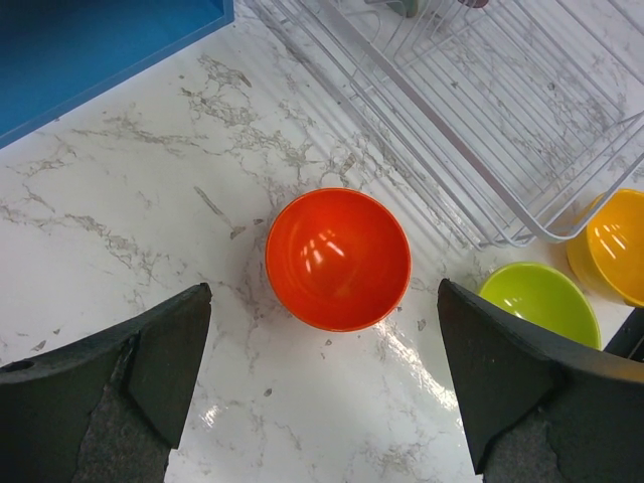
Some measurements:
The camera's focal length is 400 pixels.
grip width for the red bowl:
11 cm
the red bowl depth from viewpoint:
33 cm
